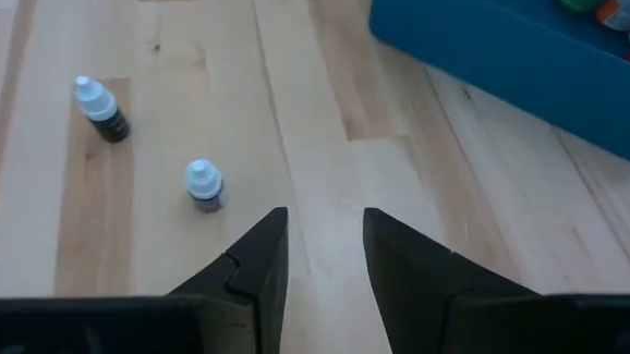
depth to the small bottle at (96, 97): 18.8 centimeters.
breadth of the small bottle at (96, 97): 1.7 centimeters.
the white cap at (205, 180)_width: 1.7 centimeters.
the white cap at (205, 180) camera range: 17.4 centimeters.
